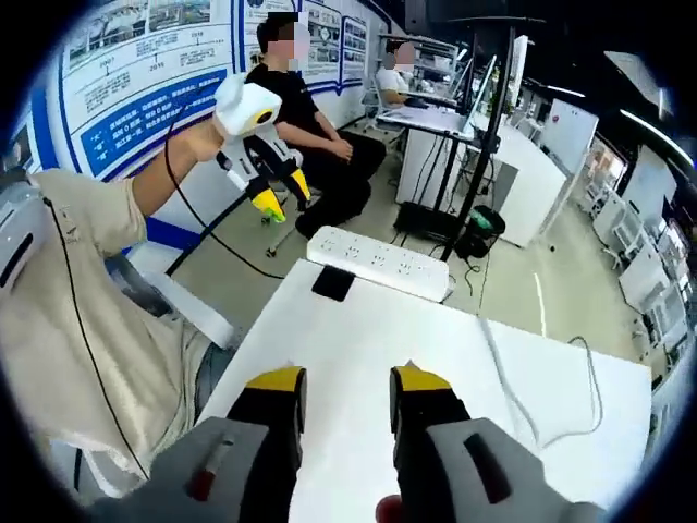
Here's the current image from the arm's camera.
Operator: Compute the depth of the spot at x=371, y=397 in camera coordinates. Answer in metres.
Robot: 0.229 metres.
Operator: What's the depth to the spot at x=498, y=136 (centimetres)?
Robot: 53.3 centimetres.
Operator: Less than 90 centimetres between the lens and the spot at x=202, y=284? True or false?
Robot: False.
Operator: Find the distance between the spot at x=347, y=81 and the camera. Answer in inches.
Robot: 100.9 inches.
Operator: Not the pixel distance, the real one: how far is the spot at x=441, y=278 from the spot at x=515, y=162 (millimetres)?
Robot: 1448 millimetres.
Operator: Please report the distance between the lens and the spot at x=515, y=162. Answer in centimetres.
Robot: 112.3 centimetres.
